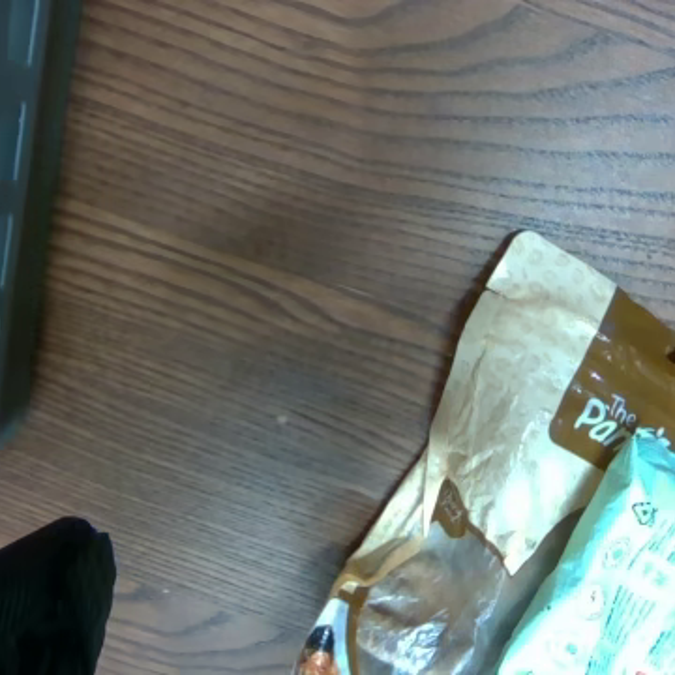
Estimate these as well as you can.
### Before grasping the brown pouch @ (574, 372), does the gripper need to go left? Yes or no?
no

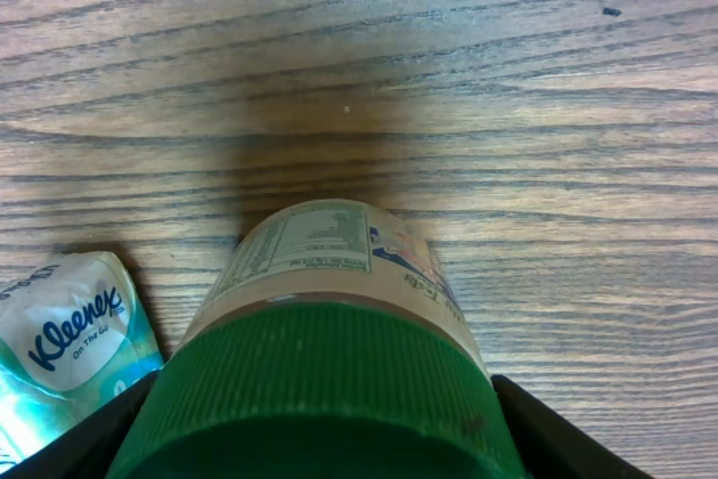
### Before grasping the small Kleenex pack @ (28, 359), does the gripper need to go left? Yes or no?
yes

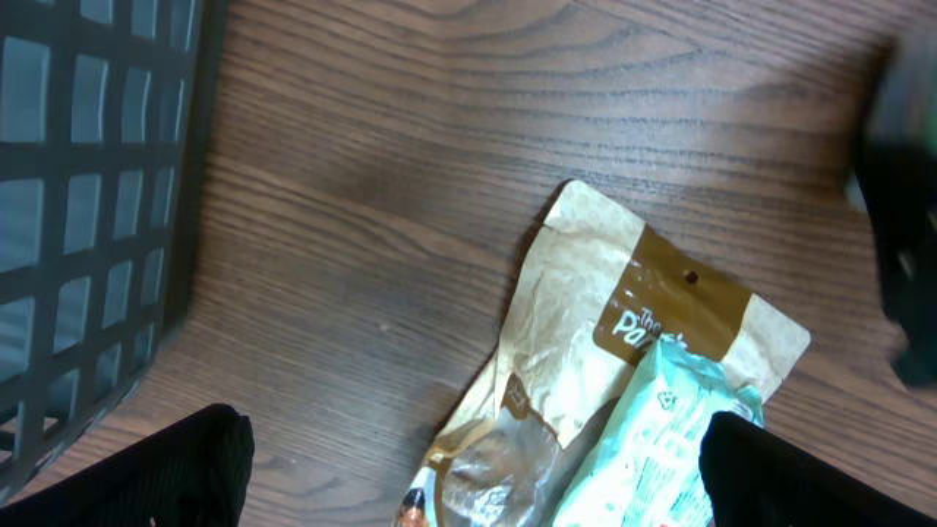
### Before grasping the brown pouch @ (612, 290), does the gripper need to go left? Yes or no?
no

